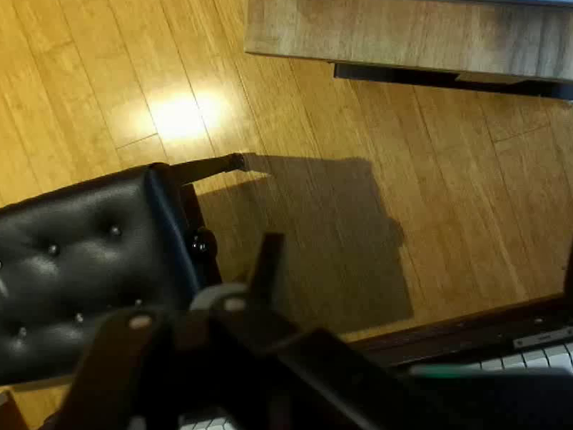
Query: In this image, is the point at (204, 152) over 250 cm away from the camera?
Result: no
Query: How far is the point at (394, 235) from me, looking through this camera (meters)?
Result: approx. 1.326 m
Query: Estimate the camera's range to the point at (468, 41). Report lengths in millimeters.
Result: approx. 536 mm
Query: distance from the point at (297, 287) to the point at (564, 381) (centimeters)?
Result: approx. 134.0 cm
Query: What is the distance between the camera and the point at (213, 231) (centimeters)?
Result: approx. 147.5 cm
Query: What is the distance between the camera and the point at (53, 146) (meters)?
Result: approx. 1.592 m
